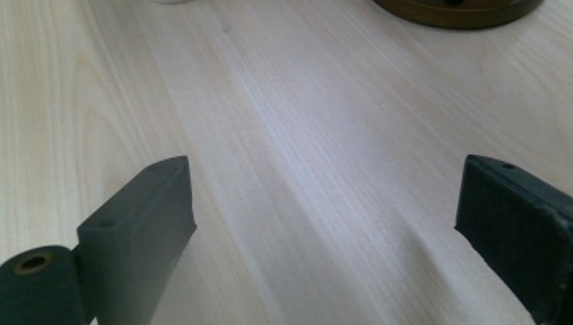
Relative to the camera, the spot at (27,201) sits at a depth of 0.147 metres.
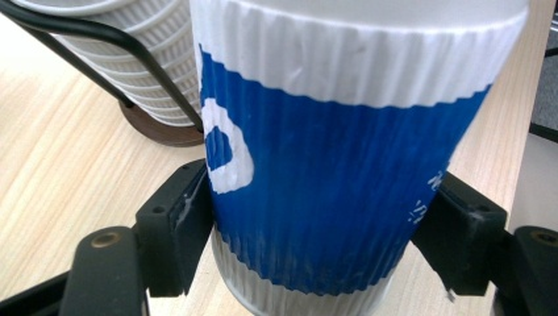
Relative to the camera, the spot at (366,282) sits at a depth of 0.079 metres.
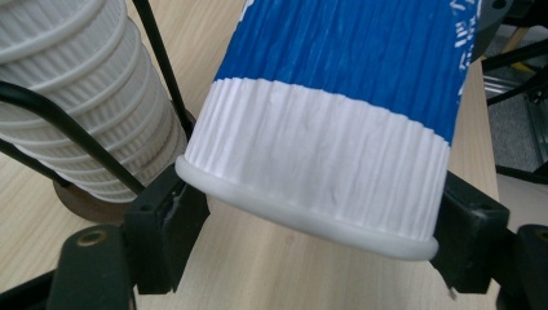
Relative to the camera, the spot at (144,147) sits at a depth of 0.156 metres.
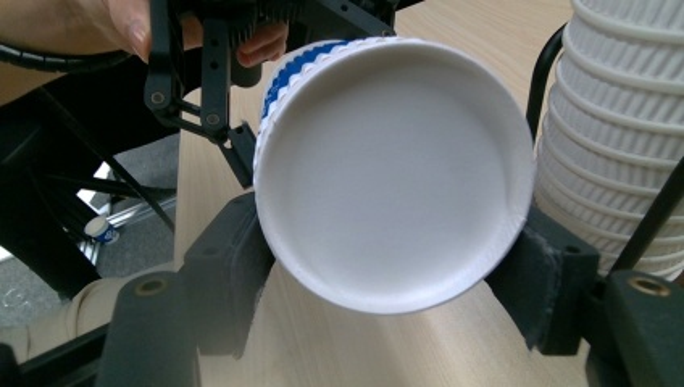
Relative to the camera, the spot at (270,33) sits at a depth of 0.202 metres.
